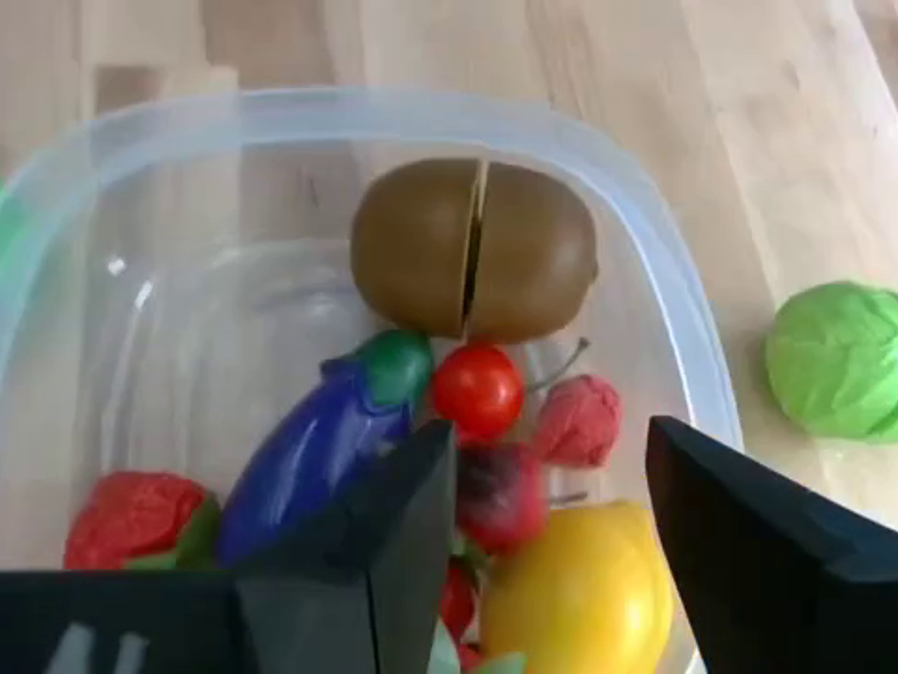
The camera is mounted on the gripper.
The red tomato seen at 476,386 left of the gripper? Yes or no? yes
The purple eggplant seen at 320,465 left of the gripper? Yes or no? yes
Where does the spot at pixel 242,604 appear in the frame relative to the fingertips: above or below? below
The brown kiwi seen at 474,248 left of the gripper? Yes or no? yes
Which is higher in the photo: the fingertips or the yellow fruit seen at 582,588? the fingertips
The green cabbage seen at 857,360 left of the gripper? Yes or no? no
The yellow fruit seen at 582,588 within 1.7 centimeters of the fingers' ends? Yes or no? no
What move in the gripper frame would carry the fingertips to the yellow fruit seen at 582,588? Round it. right 1 centimeter; down 4 centimeters; forward 1 centimeter
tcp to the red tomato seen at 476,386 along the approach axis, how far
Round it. roughly 4 centimeters
